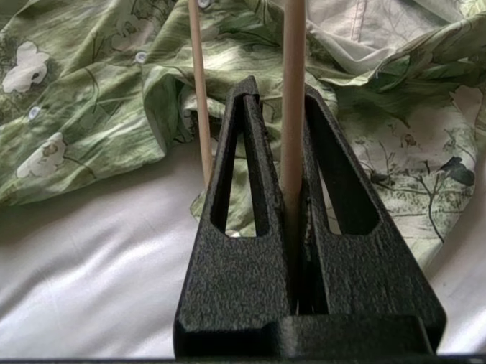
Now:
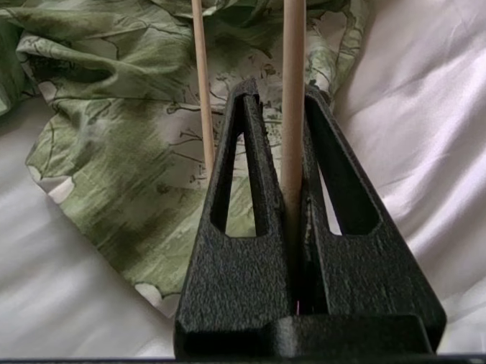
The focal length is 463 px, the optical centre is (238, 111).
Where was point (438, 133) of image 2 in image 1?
out of view
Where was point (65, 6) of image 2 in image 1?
[215, 61]
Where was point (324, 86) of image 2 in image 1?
[470, 165]
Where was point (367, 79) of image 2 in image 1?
out of view
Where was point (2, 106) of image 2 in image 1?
[159, 152]
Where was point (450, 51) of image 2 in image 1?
out of view
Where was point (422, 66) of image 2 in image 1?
out of view
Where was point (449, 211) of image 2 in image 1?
out of view
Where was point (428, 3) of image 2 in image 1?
out of view
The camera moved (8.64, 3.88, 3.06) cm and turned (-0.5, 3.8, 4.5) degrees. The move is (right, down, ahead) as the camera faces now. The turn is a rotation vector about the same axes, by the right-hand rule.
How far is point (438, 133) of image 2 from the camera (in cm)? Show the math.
In image 1: out of view, so can't triangulate
Depth ≈ 30.1 cm
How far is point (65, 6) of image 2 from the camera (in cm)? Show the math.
In image 1: (215, 61)
Lens distortion: small
Without the rotation = (215, 61) rotated by (0.5, -3.8, -4.5) degrees = (180, 60)
Disparity in x = 180 − 65 = 115 px
Pixels from centre = 180 − 238 = -58 px
Depth = (focal length × move right − pixels from centre × move ahead) / disparity = (463 × 8.64 − (-58) × 3.06) / 115 = (4000.32 − (-177.48)) / 115 = 4177.8 / 115 = 36.3 cm
